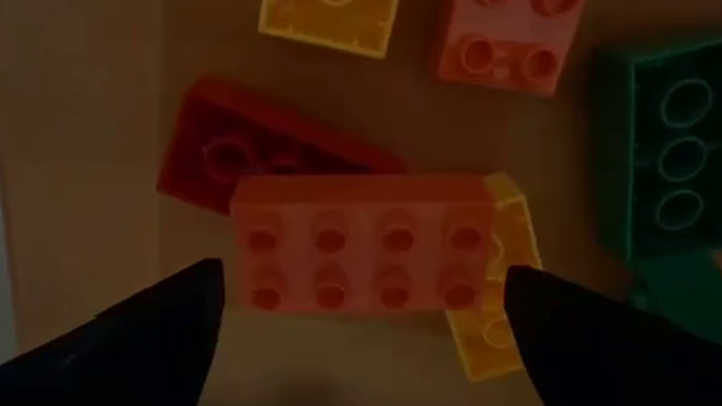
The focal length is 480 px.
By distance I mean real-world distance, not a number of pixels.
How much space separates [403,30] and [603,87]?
0.195ft

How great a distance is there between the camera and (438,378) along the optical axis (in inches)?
7.83

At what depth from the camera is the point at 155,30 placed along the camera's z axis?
0.134 meters

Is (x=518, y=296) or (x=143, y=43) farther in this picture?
(x=143, y=43)

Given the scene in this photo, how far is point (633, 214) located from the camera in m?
0.146

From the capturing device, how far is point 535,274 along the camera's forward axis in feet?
0.326

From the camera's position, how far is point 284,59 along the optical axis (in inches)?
5.51

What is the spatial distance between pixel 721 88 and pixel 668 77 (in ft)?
0.048

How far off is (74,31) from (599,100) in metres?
0.155

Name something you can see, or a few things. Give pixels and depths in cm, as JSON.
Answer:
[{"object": "orange eight-stud brick", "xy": [356, 259], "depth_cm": 11.8}, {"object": "red brick", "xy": [236, 150], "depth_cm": 12.7}]

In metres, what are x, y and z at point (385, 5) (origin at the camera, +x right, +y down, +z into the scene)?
(0.006, -0.047, 0.113)

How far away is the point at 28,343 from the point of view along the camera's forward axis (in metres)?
0.181

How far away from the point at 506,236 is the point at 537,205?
3.1 centimetres

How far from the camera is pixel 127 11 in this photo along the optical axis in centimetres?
13.1

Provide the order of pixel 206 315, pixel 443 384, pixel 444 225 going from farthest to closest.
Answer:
1. pixel 443 384
2. pixel 444 225
3. pixel 206 315

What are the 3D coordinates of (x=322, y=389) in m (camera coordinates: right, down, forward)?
(-0.016, 0.077, 0.199)

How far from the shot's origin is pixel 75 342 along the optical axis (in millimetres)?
63

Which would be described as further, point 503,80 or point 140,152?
point 140,152
